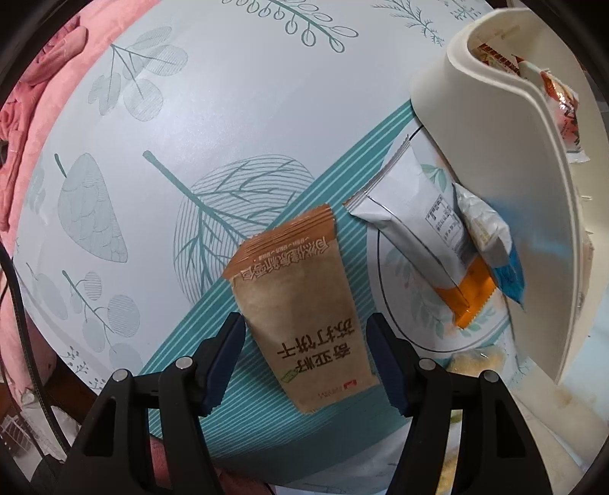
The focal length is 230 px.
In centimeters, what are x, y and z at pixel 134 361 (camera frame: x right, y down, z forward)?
(-13.1, 8.0, 13.4)

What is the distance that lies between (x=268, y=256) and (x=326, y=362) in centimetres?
7.2

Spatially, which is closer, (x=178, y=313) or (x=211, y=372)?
(x=211, y=372)

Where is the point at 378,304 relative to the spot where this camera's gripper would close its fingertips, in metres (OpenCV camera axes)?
(0.048, -0.006, 0.010)

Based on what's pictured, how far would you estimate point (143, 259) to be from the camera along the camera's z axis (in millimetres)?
118

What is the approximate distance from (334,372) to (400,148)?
0.459ft

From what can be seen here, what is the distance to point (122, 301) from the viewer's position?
0.402ft

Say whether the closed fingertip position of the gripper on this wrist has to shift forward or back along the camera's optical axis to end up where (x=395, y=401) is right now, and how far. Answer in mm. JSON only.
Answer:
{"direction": "back", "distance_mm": 62}

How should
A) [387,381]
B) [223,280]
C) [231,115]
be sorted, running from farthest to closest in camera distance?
[223,280] > [231,115] > [387,381]

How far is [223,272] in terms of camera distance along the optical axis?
0.121 m

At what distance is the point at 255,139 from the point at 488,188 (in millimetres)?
132

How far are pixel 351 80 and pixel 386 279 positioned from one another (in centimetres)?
12.2

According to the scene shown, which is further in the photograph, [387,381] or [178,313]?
[178,313]

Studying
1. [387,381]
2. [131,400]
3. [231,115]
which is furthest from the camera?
[231,115]

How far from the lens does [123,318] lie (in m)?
0.125

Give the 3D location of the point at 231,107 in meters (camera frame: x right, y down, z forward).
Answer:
(-0.038, -0.081, 0.103)

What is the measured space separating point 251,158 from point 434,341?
18.1 centimetres

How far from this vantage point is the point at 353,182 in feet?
0.396

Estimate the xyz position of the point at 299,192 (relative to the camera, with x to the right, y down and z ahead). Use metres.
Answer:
(-0.002, -0.034, 0.119)

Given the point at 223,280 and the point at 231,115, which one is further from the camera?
the point at 223,280

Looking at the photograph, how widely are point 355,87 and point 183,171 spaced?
108mm

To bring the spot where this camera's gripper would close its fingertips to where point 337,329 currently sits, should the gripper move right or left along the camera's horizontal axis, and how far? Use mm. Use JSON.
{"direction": "right", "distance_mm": 20}

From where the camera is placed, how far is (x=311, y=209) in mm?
121

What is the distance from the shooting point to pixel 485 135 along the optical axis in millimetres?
71

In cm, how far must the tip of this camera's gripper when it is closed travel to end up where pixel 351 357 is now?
3.9

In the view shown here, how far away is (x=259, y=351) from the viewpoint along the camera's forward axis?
0.461 ft

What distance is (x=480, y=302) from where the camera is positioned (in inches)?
5.23
